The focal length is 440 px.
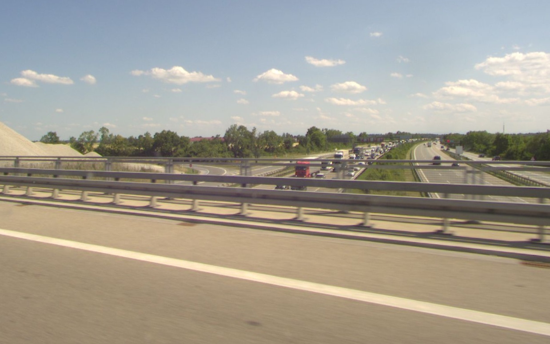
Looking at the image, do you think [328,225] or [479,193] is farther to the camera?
[328,225]

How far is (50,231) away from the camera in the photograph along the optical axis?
7.92 m

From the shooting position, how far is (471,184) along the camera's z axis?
331 inches

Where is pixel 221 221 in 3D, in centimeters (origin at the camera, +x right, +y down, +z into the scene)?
(-112, 98, 903)

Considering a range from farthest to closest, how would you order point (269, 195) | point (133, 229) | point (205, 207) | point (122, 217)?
point (205, 207) > point (122, 217) > point (269, 195) > point (133, 229)

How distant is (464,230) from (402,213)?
1.22 m

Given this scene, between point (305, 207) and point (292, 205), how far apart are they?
0.29 meters

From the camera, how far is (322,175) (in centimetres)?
972

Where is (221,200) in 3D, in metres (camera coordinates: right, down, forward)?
(-1.18, 0.60, 9.47)

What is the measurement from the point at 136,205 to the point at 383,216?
19.9 feet

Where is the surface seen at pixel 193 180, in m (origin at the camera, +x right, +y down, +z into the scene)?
(-1.90, 0.18, 10.08)

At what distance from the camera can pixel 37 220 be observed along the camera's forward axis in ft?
29.9

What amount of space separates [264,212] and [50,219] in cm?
479

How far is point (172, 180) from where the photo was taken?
34.4 ft

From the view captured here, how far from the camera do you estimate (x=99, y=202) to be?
11.5 metres

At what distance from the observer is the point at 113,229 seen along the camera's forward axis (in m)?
8.24

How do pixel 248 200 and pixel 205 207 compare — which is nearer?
pixel 248 200

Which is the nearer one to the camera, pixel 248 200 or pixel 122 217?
pixel 248 200

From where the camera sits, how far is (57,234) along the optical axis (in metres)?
7.68

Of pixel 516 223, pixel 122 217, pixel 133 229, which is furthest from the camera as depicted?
pixel 122 217

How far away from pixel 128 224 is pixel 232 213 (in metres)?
2.31

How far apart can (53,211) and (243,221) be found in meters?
5.15

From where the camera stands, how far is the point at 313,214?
379 inches
